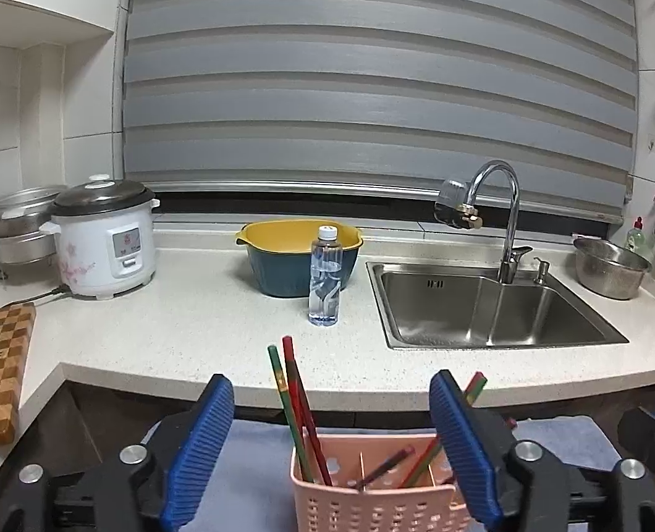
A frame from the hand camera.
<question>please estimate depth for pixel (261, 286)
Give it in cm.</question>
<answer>Roughly 79.9 cm.</answer>
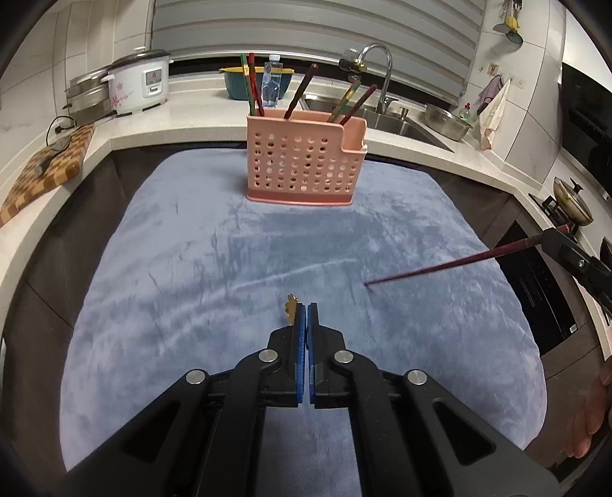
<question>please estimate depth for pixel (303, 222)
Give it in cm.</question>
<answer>Roughly 35.1 cm.</answer>
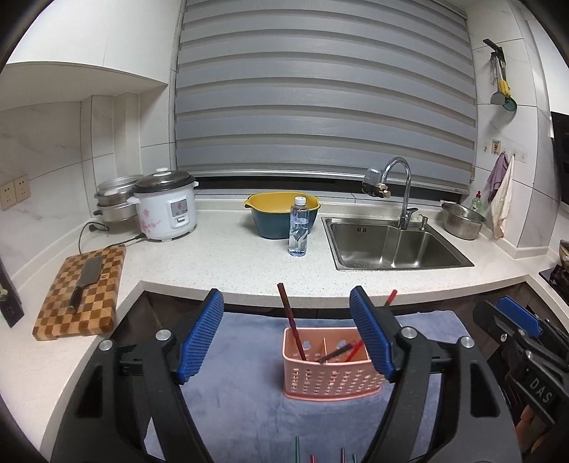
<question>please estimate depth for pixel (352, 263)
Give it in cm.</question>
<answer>Roughly 97.7 cm.</answer>
